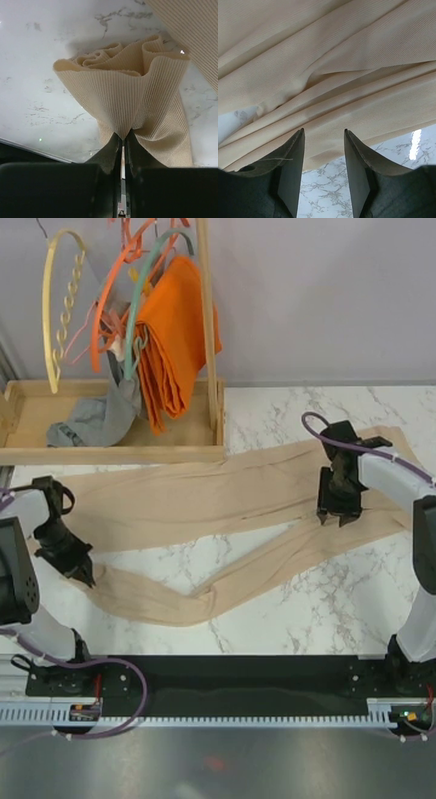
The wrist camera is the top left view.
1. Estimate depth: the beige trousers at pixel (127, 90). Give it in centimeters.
Looks like 9 cm.
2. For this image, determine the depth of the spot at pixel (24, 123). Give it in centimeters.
Somewhere near 17 cm.
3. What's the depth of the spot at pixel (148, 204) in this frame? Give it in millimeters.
29 mm or so.
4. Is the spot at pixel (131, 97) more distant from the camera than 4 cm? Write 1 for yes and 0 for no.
1
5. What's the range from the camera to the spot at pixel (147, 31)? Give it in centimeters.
7 cm.
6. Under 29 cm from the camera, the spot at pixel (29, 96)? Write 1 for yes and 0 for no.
1
